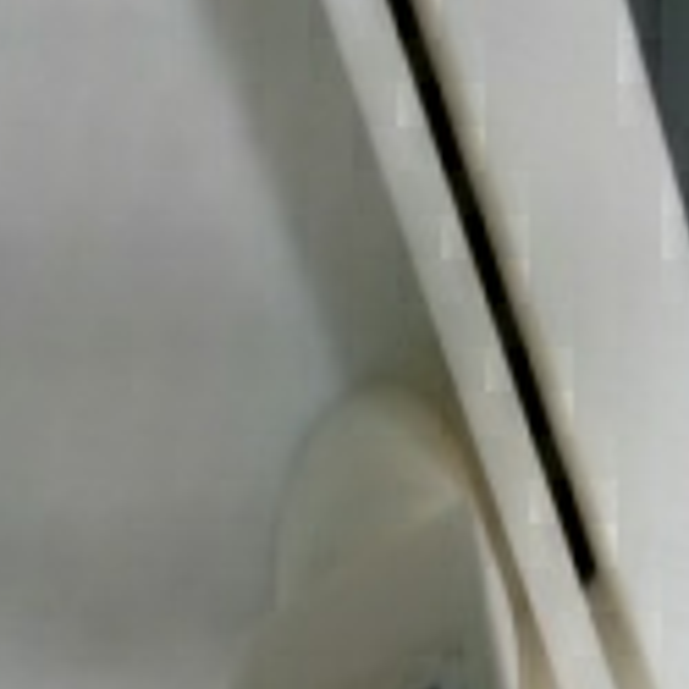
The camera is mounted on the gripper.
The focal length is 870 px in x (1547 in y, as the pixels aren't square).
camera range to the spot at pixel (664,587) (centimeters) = 11.6
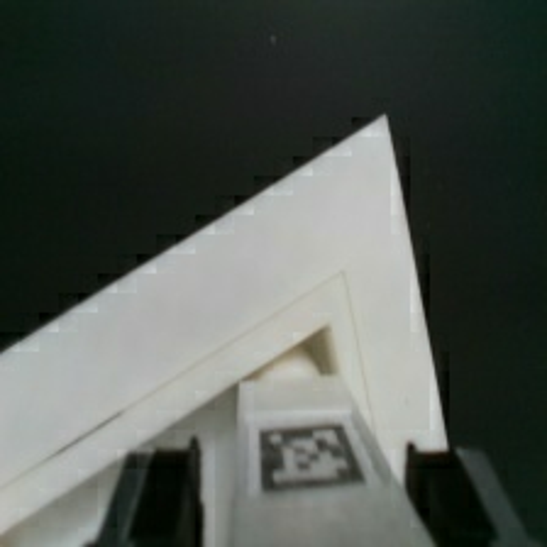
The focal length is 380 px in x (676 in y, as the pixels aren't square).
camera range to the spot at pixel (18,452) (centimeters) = 11.1
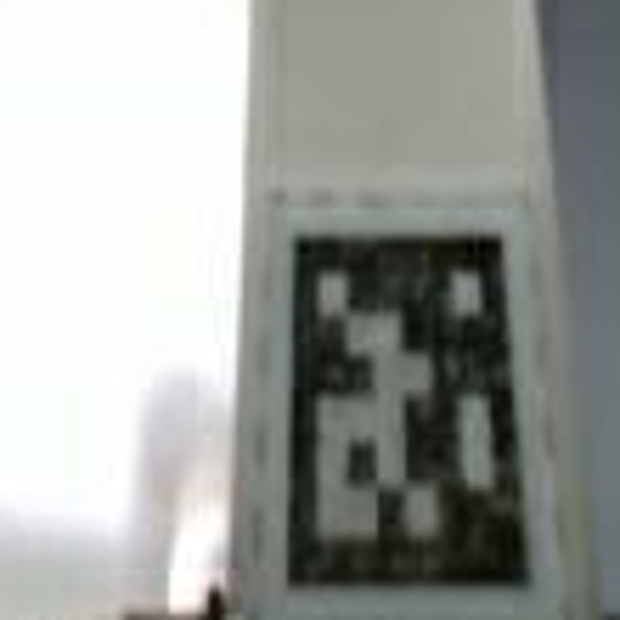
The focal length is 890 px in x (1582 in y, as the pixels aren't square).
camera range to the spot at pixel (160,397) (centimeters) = 27.3
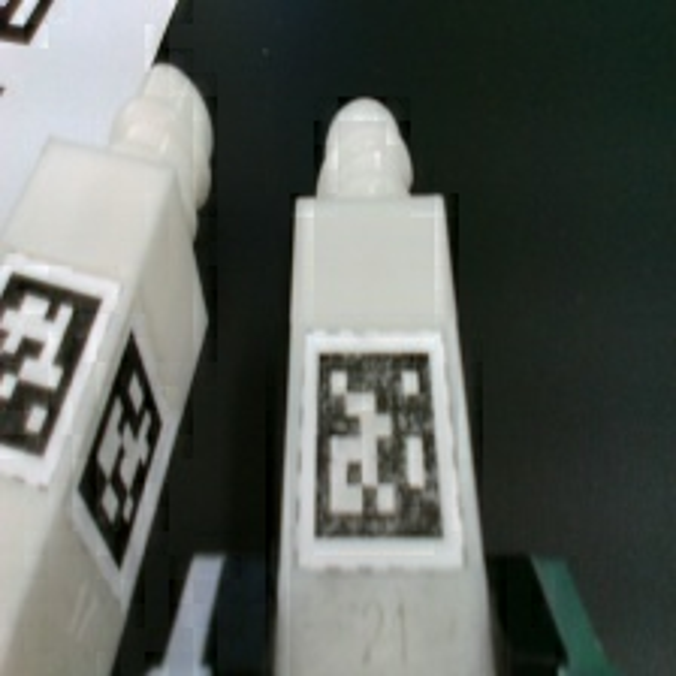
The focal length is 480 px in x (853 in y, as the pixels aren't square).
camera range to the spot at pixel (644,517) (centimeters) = 10.4
